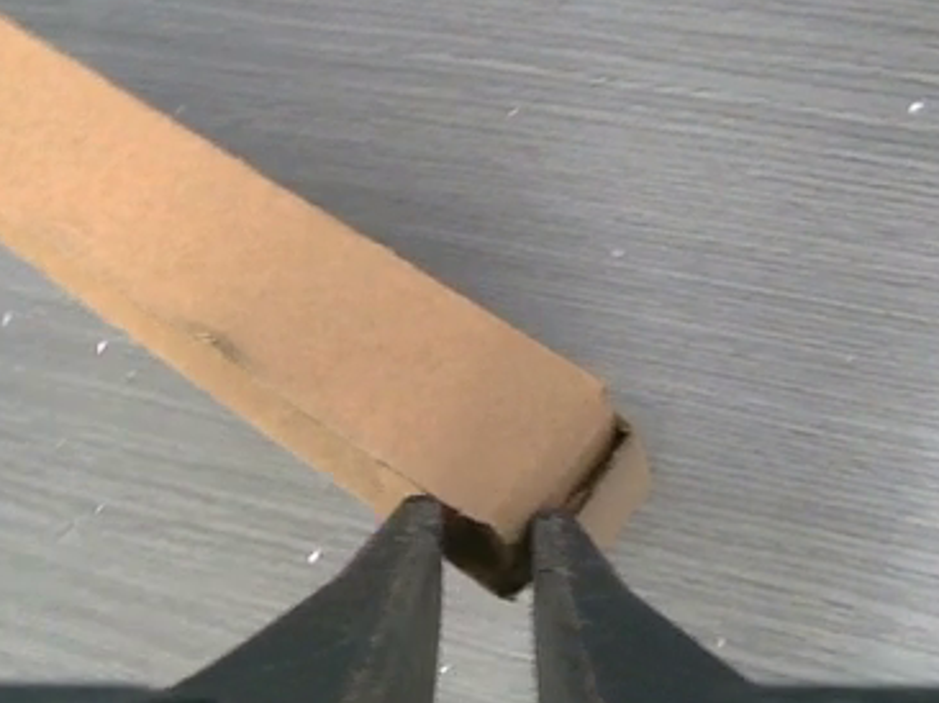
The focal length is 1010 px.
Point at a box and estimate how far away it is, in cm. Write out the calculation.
Location: (191, 283)
Edges: (92, 309), (205, 141)
Apparent span = √((205 - 92)² + (309 - 141)²) = 202 px
True span ≈ 3.4 cm
Distance = focal length × true span / apparent span = 1010 × 3.4 / 202 = 17.0 cm
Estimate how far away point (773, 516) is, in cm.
27.0
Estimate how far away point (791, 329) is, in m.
0.275
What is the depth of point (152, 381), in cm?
30.5
